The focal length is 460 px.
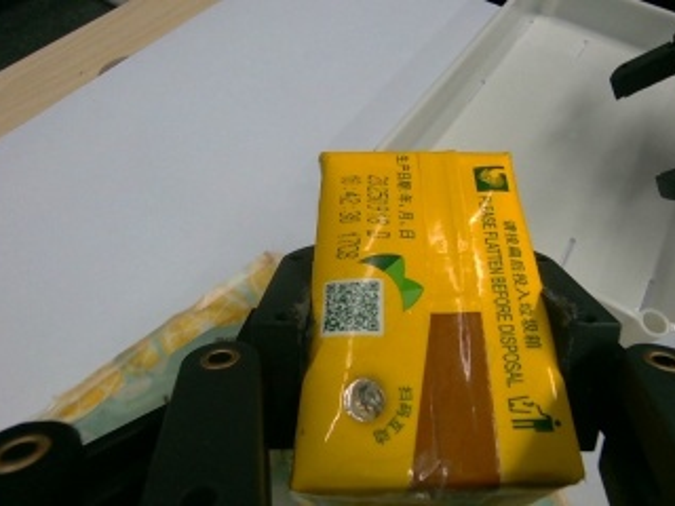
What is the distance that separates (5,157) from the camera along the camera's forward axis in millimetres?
329

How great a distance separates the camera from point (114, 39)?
435 mm

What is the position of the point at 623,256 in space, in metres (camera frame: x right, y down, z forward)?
(0.192, 0.002, 0.292)

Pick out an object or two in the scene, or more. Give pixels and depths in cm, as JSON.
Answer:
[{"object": "bag", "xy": [167, 325], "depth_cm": 26.1}, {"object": "carton", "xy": [429, 325], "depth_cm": 8.0}]

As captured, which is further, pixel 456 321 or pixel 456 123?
pixel 456 123

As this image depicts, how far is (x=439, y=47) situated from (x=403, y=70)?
0.162 feet

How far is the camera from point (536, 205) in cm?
31.2

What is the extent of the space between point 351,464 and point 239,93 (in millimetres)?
350

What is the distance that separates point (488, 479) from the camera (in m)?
0.07

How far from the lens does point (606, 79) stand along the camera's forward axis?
387 millimetres

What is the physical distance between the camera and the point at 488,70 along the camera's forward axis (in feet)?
1.27

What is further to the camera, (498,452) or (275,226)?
(275,226)

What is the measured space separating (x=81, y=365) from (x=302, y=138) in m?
0.20

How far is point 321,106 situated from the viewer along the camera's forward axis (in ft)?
1.20

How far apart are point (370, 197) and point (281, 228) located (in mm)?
210

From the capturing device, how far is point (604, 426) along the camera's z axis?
74mm

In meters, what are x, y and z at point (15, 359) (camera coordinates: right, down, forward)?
(-0.169, 0.056, 0.255)

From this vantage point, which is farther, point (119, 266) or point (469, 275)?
point (119, 266)
